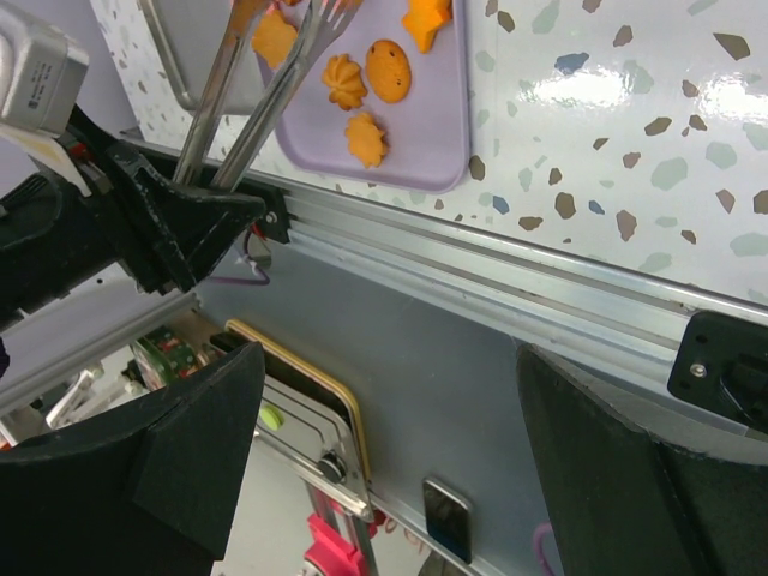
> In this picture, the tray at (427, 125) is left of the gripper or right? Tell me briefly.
For the tray at (427, 125), it's right.
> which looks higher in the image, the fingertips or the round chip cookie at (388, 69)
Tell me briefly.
In the image, the round chip cookie at (388, 69) appears higher than the fingertips.
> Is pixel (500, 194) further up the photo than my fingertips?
Yes.
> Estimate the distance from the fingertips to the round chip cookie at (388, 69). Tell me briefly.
26.6 centimetres in a straight line.
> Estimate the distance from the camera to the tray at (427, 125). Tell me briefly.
It's 35.4 centimetres away.
